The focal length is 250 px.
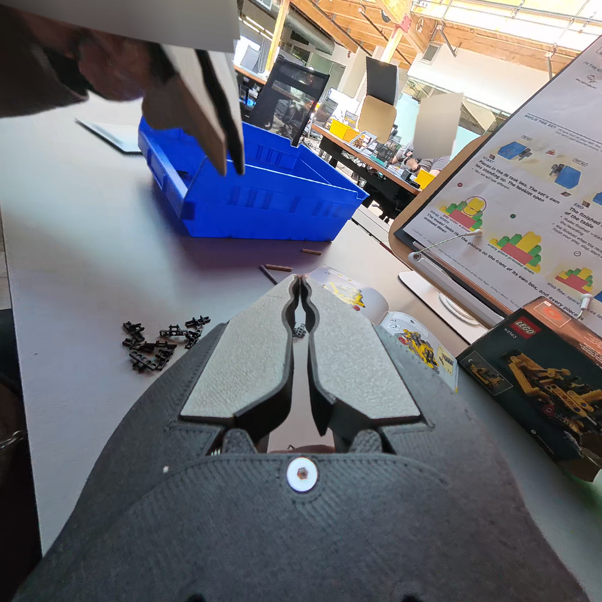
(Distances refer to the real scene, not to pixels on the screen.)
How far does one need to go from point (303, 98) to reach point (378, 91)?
769mm

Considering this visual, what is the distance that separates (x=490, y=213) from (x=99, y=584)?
0.481m

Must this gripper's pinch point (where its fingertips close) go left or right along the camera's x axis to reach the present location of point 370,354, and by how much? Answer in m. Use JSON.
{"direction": "right", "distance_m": 0.023}

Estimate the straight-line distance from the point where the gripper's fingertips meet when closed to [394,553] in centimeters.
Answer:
12.6

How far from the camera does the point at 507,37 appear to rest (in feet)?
14.913

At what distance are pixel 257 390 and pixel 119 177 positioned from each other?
410mm

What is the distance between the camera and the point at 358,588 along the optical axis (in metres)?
0.037

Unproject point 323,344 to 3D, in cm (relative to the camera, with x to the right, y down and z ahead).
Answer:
(0.8, 1.5, 8.7)

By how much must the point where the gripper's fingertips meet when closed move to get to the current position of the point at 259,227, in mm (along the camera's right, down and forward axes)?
(-58, -90, 202)

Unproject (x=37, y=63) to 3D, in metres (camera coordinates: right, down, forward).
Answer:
(-0.198, -0.178, 0.190)

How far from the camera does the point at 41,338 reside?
0.167m

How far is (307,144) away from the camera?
4628 millimetres

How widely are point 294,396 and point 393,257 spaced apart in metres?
0.441

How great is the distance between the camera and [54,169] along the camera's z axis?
302 mm

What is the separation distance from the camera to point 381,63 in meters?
1.663

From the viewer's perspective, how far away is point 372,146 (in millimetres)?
2097

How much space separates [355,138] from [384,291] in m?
2.084

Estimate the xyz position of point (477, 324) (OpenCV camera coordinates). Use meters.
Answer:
(0.326, 0.044, 0.465)

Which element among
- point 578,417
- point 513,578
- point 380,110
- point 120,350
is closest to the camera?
point 513,578

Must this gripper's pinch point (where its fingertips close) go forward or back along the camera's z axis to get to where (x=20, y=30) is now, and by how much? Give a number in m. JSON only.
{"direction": "forward", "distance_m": 0.020}

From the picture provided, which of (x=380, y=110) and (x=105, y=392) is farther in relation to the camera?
(x=380, y=110)

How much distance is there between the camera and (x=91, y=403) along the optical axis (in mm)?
153

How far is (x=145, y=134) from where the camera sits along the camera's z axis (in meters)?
0.359

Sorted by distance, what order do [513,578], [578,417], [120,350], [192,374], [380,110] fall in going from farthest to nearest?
[380,110] → [578,417] → [120,350] → [192,374] → [513,578]

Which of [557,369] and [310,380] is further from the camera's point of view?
[557,369]

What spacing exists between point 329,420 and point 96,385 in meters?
0.165
